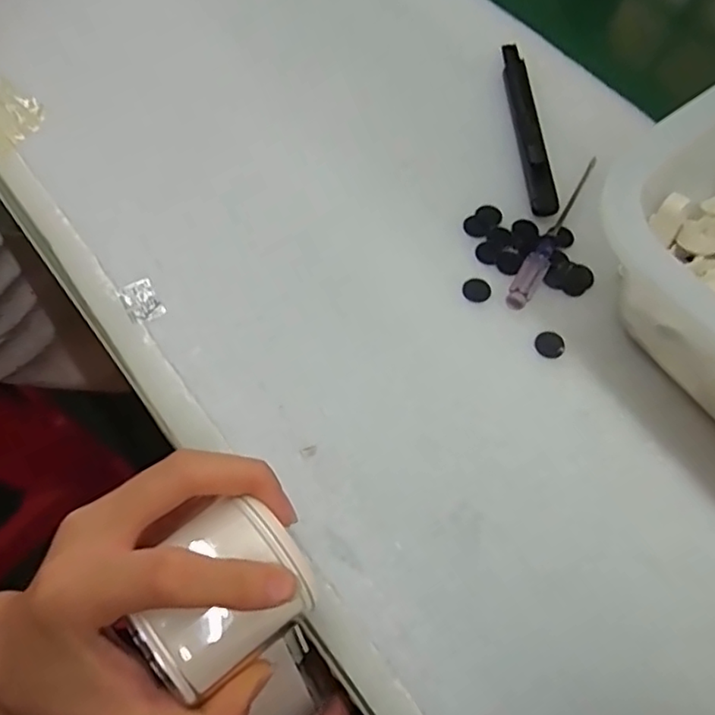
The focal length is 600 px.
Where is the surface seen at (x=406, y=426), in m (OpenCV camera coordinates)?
(0.023, 0.033, 0.289)

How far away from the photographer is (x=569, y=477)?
28.2 centimetres

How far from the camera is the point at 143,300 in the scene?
311 millimetres

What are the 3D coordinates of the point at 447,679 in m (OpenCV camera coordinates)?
(0.037, 0.131, 0.245)

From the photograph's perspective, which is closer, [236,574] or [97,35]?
[236,574]

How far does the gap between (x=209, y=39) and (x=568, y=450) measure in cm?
40.5

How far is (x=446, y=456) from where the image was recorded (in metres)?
0.284

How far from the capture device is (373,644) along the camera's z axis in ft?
0.815

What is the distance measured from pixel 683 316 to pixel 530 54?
8.69 inches

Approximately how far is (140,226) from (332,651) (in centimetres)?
31.8

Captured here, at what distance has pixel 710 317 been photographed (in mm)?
261

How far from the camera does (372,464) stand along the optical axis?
28.1 cm

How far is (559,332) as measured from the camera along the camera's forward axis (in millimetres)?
315

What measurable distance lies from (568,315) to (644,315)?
0.133 feet

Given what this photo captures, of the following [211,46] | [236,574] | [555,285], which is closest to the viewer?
[236,574]

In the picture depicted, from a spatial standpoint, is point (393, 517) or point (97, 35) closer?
point (393, 517)

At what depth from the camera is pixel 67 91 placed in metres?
0.433

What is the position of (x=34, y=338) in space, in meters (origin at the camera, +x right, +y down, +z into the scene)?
(-0.360, -0.022, 0.671)

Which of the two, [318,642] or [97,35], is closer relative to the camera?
[318,642]

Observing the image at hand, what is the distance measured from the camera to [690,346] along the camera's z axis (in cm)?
27.4

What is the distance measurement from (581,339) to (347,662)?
0.193 m

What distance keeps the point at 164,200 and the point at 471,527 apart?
320 millimetres

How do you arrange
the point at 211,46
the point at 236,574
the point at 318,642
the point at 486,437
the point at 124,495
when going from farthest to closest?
the point at 211,46, the point at 486,437, the point at 318,642, the point at 124,495, the point at 236,574
